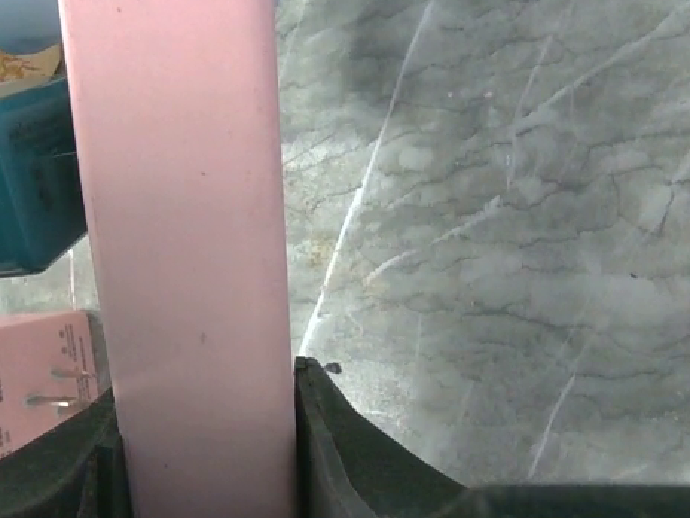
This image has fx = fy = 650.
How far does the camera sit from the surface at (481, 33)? 17.9 centimetres
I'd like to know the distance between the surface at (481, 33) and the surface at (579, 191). 4.9 centimetres
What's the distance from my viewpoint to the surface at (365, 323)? 20.2 centimetres
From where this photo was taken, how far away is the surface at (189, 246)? 8.5 centimetres
